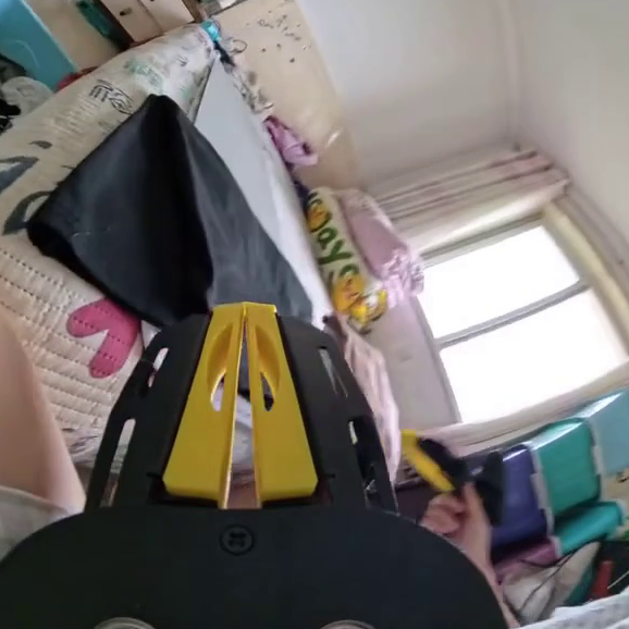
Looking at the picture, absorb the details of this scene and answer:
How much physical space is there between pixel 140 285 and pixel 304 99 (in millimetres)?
2750

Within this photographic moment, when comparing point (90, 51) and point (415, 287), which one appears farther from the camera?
point (415, 287)

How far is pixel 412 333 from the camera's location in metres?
2.502

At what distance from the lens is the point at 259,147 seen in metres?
1.404

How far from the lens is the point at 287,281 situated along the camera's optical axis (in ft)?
2.519

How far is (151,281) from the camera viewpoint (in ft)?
0.807

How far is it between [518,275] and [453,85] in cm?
193.3

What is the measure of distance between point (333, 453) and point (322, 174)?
316.3cm

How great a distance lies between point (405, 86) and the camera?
2401mm

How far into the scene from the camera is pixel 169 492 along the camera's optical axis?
0.192ft

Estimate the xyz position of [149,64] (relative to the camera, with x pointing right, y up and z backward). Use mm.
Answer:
(-342, 574, -477)

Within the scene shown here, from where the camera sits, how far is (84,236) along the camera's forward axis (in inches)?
7.03

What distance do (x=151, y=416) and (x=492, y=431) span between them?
2214 mm

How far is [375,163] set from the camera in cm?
307.7

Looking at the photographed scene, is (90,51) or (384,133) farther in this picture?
(384,133)

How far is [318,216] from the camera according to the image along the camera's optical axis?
232.7cm

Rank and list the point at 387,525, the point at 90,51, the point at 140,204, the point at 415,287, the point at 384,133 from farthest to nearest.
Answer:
the point at 384,133 > the point at 415,287 > the point at 90,51 > the point at 140,204 > the point at 387,525

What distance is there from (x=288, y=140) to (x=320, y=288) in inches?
56.57

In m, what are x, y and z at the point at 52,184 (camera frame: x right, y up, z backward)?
(-0.209, 0.108, -0.173)

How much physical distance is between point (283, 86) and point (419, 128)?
1.511m

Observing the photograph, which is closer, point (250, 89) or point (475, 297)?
point (250, 89)

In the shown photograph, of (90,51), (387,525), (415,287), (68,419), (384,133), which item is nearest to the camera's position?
(387,525)

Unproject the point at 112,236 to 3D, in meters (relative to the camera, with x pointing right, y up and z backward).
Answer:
(-0.167, 0.066, -0.213)
